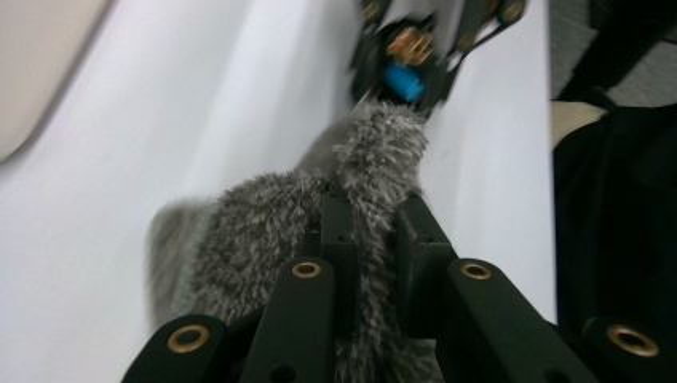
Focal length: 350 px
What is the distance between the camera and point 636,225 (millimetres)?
Approximately 241 millimetres
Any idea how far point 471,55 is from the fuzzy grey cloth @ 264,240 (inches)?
Approximately 7.7 inches
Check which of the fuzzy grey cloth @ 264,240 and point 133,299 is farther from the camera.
Point 133,299
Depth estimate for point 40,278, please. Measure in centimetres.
Approximately 17.6 centimetres
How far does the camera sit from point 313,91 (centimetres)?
Approximately 21.5 centimetres
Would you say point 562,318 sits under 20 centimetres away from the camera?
Nope
